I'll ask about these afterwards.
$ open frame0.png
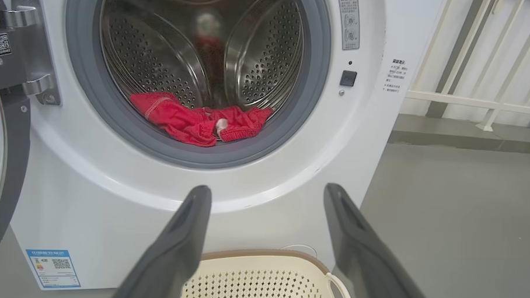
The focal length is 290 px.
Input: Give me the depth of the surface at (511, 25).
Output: 128.6 centimeters
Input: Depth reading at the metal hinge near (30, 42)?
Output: 31.8 centimeters
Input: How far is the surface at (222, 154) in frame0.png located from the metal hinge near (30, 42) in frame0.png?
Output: 28.0 centimeters
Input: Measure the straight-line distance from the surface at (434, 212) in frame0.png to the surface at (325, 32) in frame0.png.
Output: 82.5 centimeters
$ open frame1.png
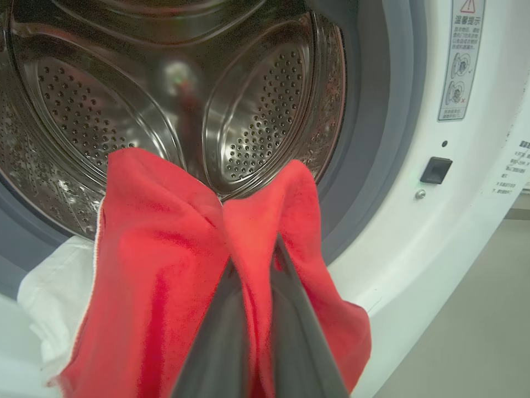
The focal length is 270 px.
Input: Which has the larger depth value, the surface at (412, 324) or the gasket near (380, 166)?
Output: the surface at (412, 324)
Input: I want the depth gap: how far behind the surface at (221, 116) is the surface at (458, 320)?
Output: 24.5 centimeters
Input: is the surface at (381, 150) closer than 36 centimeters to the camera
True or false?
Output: true
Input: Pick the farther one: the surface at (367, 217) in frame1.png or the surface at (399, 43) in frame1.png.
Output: the surface at (367, 217) in frame1.png
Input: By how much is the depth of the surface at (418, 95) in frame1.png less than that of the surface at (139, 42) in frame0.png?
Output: 46.7 centimeters
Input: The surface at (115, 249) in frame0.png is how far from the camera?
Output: 50.7 centimeters
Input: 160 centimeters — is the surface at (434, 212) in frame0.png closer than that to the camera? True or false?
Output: true
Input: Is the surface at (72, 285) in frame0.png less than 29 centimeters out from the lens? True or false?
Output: false
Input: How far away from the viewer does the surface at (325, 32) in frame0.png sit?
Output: 38.1 centimeters
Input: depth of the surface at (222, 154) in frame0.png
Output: 45.9 centimeters
